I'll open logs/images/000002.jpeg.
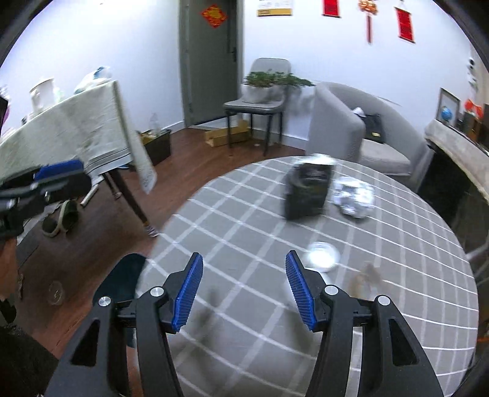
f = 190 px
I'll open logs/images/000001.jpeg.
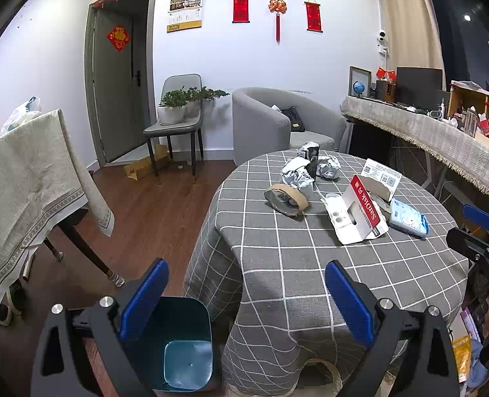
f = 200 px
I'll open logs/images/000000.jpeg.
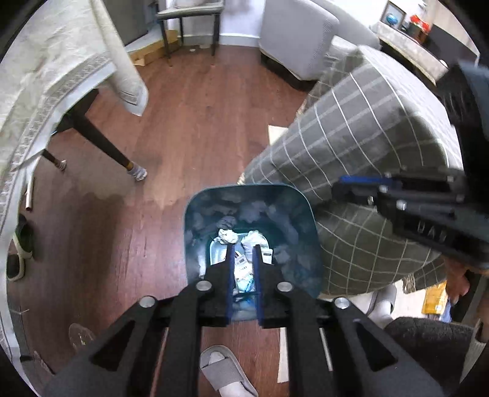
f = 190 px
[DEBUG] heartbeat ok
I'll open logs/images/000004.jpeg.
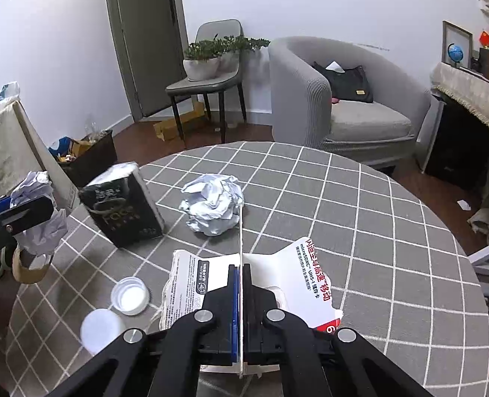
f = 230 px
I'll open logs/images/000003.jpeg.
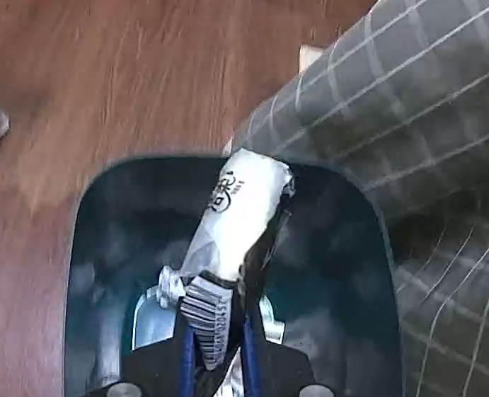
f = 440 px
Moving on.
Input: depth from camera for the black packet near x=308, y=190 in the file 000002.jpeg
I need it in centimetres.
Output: 18.4 centimeters or so.
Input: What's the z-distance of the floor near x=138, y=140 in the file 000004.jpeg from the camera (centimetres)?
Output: Somewhere near 172.8 centimeters.
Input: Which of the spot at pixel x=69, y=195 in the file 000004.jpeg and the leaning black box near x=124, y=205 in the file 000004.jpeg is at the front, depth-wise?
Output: The leaning black box near x=124, y=205 in the file 000004.jpeg is in front.
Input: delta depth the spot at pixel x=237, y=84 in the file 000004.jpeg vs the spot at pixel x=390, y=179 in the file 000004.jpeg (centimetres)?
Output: The spot at pixel x=237, y=84 in the file 000004.jpeg is farther by 105.0 centimeters.
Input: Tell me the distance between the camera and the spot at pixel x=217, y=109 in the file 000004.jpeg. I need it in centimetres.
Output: Close to 169.0 centimeters.
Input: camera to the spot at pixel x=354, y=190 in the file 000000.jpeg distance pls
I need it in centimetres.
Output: 12.0 centimeters from the camera.
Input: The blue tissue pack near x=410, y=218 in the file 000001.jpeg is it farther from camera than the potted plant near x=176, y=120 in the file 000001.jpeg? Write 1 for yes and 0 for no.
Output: 0
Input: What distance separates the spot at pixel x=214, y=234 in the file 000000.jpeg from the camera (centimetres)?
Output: I'd estimate 53.3 centimeters.
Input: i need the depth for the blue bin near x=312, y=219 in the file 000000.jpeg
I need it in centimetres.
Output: Roughly 31.4 centimeters from the viewpoint.
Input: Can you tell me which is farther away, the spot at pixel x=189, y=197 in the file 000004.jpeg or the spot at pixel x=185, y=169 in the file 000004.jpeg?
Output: The spot at pixel x=185, y=169 in the file 000004.jpeg, by depth.
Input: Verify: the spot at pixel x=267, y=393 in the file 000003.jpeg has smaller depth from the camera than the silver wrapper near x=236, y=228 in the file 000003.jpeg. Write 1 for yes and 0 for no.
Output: 1
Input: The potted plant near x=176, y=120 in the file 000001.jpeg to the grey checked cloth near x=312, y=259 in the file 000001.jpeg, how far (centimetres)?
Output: They're about 142.8 centimeters apart.
